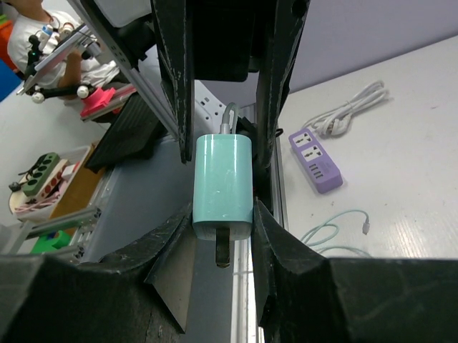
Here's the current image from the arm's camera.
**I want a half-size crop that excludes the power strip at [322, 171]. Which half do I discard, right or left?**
Right.

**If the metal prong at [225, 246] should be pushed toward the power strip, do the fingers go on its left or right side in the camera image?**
Left.

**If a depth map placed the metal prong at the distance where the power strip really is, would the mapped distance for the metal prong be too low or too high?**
Too high.

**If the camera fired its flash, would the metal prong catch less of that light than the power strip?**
No.

